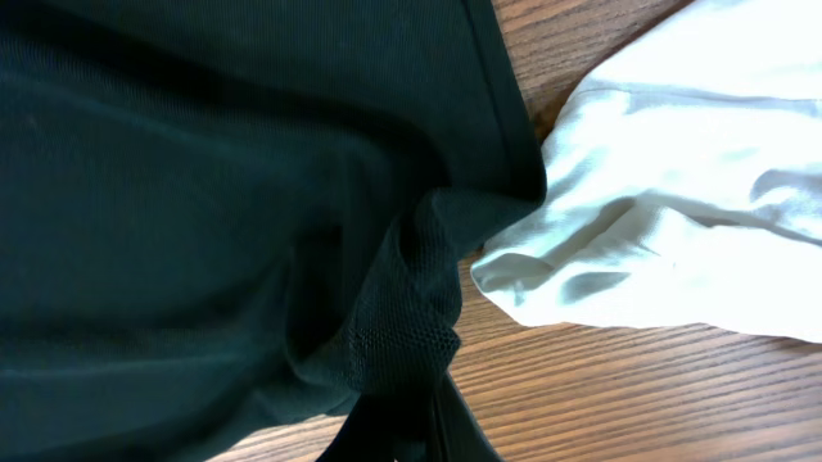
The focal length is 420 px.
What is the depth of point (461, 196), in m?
0.137
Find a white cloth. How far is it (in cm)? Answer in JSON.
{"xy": [669, 239], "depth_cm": 12.6}
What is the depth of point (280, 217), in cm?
15.9
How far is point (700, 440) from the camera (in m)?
0.220
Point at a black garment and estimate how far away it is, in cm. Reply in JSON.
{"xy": [270, 153], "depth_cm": 14.6}
